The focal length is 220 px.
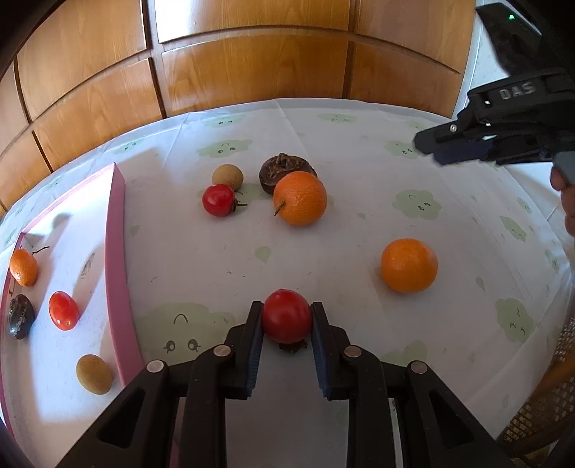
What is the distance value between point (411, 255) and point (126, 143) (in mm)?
429

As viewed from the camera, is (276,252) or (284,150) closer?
(276,252)

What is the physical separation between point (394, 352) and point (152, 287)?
0.16 meters

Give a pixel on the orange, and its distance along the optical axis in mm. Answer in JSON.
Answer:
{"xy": [409, 265], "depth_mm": 115}

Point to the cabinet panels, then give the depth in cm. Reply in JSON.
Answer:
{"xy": [251, 64], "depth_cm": 30.4}

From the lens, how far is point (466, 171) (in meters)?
0.25

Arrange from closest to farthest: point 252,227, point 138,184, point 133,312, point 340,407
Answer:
point 340,407 < point 133,312 < point 252,227 < point 138,184

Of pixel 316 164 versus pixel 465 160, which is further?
pixel 316 164

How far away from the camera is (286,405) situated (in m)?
0.09

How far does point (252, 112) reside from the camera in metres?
0.31

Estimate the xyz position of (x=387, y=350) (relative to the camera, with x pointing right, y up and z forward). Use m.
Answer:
(0.060, -0.058, 0.110)

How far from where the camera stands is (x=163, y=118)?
13.70 inches

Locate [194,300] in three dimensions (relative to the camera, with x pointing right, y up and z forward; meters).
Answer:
(-0.057, -0.031, 0.128)

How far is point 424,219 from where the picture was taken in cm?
17.6

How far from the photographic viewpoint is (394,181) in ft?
0.68

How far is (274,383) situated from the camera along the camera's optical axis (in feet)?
0.33

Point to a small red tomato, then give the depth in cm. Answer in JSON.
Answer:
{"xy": [286, 317], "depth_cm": 9.7}

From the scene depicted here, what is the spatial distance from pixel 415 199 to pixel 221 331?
0.21m

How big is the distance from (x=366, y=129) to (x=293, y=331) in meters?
0.32

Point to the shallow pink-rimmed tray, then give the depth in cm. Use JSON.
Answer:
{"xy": [117, 252], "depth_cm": 12.7}

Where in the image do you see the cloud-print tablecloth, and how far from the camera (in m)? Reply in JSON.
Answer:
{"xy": [359, 162], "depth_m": 0.226}

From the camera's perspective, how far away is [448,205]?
0.630 ft
